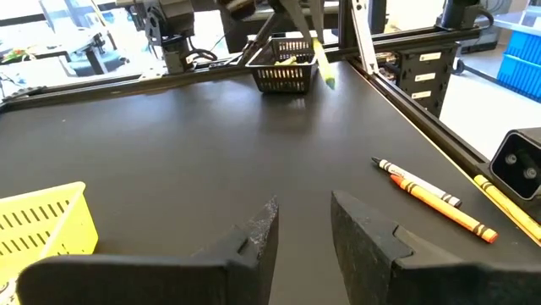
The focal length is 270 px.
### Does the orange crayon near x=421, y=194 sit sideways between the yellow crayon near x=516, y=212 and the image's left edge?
yes

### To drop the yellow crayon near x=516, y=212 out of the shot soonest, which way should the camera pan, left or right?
left

